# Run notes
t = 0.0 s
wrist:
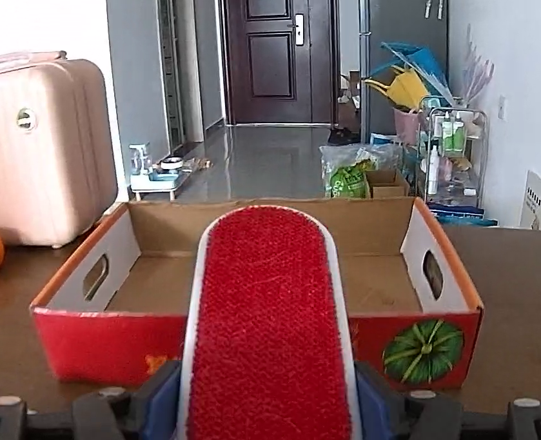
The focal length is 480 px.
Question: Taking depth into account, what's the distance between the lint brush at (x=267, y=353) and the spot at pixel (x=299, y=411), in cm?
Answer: 2.0

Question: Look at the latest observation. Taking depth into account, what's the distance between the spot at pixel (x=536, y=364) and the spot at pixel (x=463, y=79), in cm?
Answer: 227.6

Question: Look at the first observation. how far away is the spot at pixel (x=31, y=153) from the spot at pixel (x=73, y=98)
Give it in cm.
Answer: 8.3

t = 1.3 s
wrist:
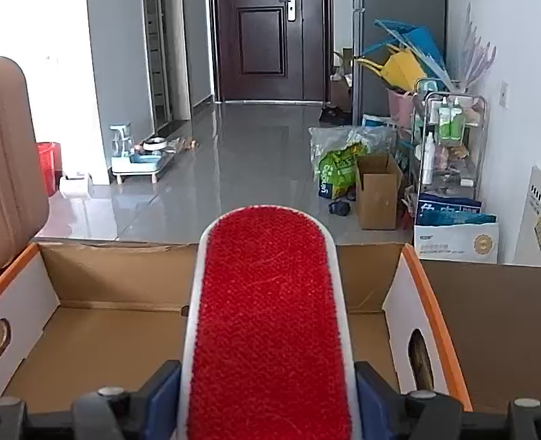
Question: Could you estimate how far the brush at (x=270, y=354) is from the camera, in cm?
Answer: 13.1

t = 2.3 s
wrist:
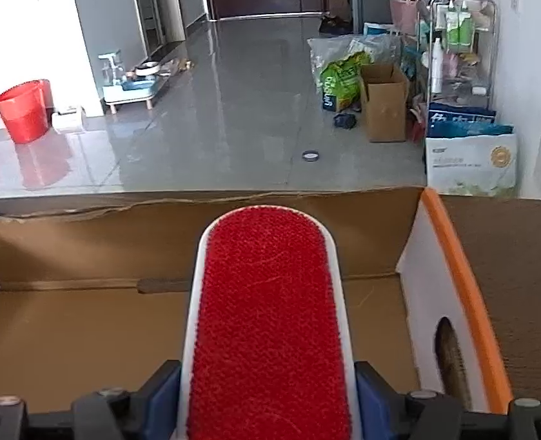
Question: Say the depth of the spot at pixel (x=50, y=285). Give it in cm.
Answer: 33.1

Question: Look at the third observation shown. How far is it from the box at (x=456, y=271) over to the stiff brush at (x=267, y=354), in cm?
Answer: 12.6

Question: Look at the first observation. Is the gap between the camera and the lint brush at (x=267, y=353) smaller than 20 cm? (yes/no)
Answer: yes

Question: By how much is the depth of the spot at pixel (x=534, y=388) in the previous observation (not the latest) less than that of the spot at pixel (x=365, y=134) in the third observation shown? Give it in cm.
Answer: 181.2

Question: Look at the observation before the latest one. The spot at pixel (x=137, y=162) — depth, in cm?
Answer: 285.1

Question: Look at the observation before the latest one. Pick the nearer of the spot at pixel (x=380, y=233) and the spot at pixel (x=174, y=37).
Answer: spot at pixel (x=380, y=233)

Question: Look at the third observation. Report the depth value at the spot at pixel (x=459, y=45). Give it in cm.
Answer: 150.8

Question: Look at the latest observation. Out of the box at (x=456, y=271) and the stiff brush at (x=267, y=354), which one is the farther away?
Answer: box

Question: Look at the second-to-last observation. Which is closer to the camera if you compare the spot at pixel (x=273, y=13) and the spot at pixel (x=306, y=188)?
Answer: spot at pixel (x=306, y=188)

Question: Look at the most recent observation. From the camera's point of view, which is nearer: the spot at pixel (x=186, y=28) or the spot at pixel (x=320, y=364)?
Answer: spot at pixel (x=320, y=364)

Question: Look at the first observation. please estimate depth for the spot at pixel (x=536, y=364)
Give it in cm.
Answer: 34.4

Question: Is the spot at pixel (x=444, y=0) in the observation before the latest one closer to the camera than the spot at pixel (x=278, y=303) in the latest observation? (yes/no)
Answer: no

